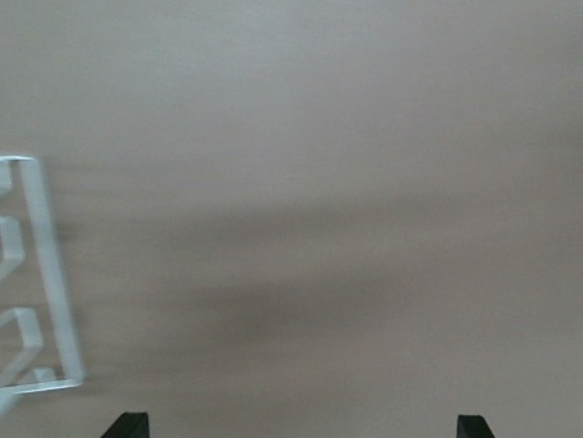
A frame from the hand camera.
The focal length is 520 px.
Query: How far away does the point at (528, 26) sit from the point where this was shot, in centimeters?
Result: 47.5 cm
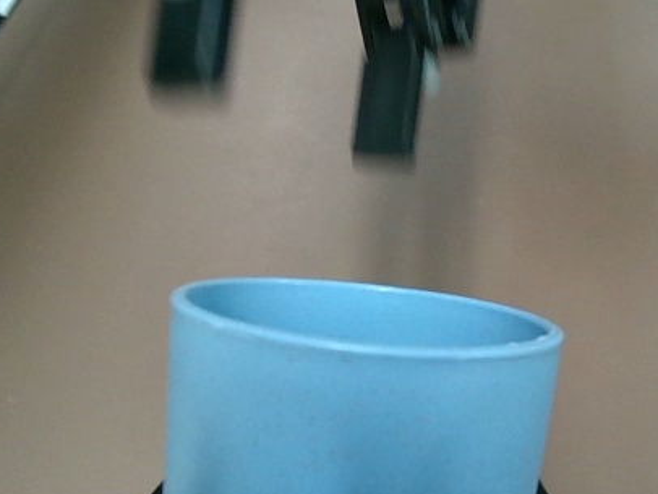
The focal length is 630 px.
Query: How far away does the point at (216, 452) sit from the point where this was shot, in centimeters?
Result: 10.4 cm
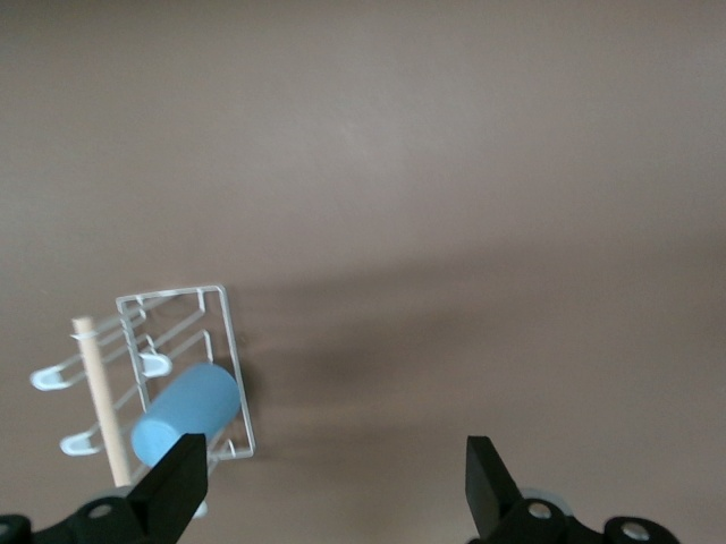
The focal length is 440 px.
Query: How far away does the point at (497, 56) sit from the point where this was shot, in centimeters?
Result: 48.3 cm
